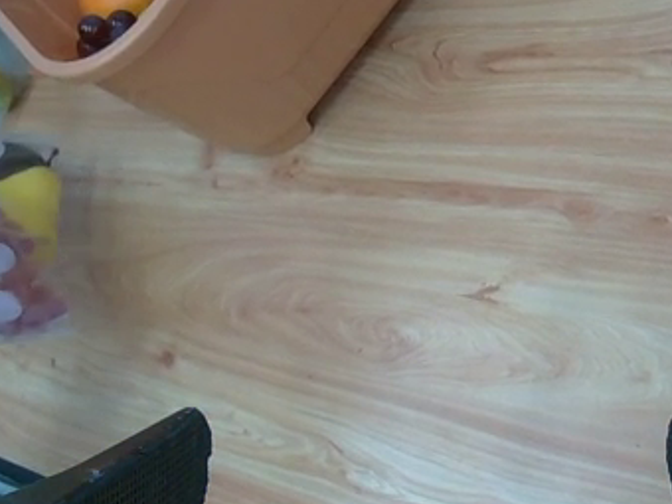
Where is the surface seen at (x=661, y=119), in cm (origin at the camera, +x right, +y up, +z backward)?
(18.9, 7.8, -43.3)

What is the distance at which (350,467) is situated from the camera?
477 mm

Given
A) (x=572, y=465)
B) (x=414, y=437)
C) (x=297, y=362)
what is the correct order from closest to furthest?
(x=572, y=465)
(x=414, y=437)
(x=297, y=362)

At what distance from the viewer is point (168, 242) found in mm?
637

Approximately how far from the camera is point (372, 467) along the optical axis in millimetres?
468

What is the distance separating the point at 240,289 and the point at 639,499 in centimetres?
32.1

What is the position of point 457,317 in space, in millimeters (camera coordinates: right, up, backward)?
(75, -40, -468)

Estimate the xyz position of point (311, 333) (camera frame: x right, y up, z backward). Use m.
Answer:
(-0.016, -0.056, -0.529)

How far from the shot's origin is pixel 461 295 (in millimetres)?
471

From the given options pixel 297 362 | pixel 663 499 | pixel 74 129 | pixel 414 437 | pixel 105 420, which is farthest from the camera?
pixel 74 129

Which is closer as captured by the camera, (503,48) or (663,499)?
(663,499)

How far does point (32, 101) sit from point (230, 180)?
30.1 centimetres

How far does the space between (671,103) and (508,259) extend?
13.1 cm

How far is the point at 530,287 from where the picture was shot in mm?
446

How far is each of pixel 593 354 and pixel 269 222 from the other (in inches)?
10.57

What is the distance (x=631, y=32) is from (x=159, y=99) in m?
0.295

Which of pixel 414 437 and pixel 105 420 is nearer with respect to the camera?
pixel 414 437

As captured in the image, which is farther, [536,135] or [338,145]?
[338,145]

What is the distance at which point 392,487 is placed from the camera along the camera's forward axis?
456 millimetres

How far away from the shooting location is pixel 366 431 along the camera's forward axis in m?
0.479

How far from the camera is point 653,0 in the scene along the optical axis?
0.461m

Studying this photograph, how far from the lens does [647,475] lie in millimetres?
374

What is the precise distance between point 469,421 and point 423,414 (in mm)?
31
